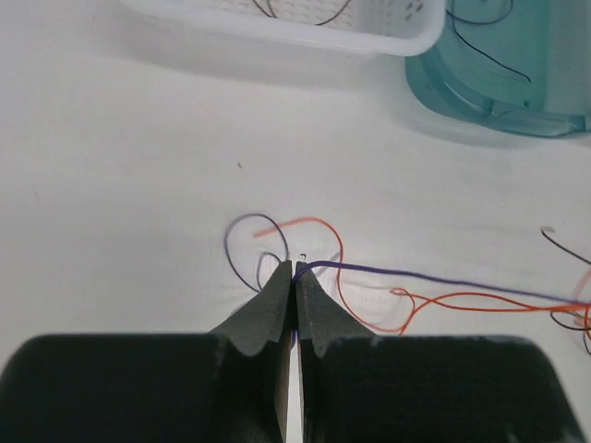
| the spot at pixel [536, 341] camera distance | 39.9 cm |
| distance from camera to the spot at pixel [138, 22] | 35.6 cm |
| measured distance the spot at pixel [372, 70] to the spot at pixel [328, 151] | 10.7 cm |
